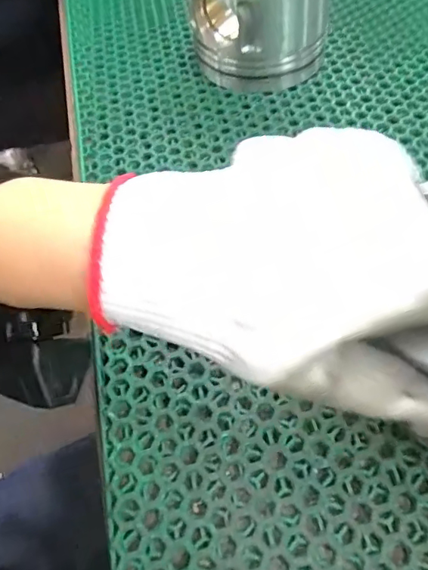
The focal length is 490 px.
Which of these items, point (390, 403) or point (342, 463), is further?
point (342, 463)

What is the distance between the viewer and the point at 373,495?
0.236 metres

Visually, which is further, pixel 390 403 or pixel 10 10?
pixel 10 10

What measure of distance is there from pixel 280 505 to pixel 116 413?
95 mm

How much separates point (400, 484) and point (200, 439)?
0.322ft

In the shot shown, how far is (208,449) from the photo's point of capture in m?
0.253

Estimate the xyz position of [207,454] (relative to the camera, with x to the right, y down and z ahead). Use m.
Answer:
(-0.003, 0.083, 0.253)

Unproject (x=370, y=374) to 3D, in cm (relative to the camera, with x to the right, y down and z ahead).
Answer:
(5.4, 3.1, 17.1)

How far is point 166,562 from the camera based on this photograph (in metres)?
0.232

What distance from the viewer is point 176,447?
25.6 centimetres

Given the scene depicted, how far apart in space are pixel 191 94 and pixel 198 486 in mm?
293

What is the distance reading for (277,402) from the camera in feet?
0.861

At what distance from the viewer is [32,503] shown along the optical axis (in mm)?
414

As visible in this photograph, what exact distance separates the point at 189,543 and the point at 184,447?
4.1 centimetres

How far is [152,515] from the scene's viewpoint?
0.802ft

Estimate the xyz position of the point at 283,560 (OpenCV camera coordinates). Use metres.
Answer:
(0.031, 0.121, 0.228)

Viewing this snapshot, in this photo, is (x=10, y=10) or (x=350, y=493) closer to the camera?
(x=350, y=493)

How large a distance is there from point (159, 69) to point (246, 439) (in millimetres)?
317

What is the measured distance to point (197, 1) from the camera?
34.0cm

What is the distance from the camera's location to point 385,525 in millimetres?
229

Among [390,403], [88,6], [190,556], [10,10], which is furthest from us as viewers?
[10,10]

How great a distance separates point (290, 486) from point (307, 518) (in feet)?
0.049

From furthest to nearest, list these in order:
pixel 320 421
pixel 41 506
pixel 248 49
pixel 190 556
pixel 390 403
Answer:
pixel 41 506 → pixel 248 49 → pixel 320 421 → pixel 190 556 → pixel 390 403
